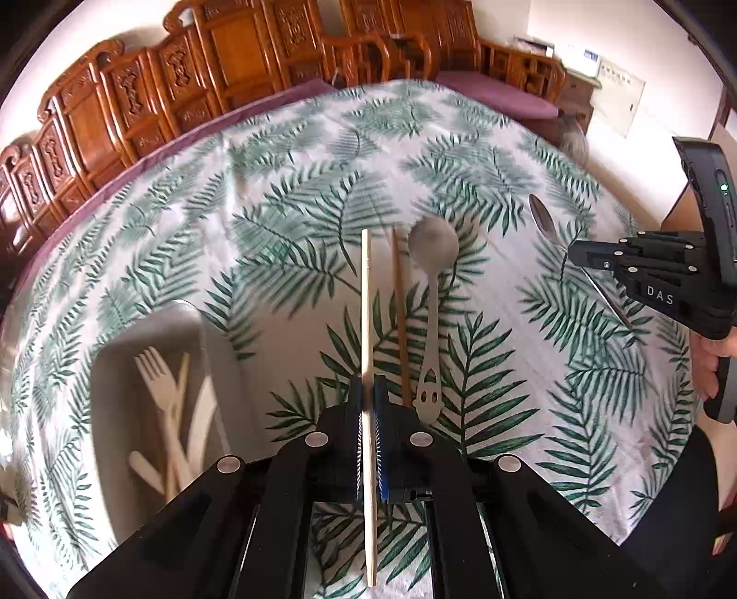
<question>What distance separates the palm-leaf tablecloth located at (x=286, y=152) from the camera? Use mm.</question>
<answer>about 343 millimetres</answer>
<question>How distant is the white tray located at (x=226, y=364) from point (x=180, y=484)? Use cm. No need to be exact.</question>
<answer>about 9 centimetres</answer>
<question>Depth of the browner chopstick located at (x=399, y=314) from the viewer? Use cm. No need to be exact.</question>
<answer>about 21 centimetres</answer>
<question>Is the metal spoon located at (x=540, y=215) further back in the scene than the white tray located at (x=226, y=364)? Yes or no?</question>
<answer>yes</answer>
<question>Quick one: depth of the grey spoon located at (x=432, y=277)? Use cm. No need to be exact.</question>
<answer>about 22 centimetres</answer>
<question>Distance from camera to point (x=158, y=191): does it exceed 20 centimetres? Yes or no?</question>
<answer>yes</answer>
